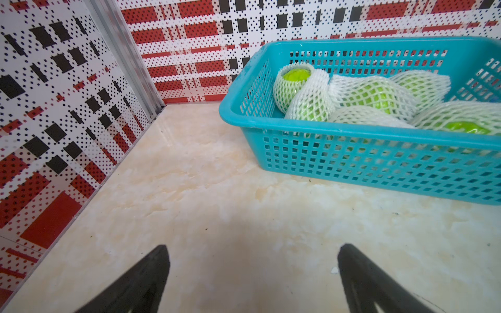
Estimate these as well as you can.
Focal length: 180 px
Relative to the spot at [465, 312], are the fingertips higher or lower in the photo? Higher
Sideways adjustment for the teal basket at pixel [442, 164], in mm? Right: 172 mm
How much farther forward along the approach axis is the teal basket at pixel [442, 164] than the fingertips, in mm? 76 mm
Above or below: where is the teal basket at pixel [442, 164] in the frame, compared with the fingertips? Above
